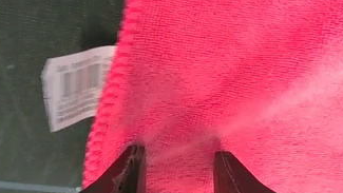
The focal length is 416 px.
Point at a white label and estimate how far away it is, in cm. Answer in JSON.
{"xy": [79, 88], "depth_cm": 14.3}
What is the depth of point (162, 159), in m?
0.153
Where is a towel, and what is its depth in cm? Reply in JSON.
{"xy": [324, 13], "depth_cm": 13.8}
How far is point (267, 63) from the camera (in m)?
0.143
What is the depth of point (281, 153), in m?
0.160
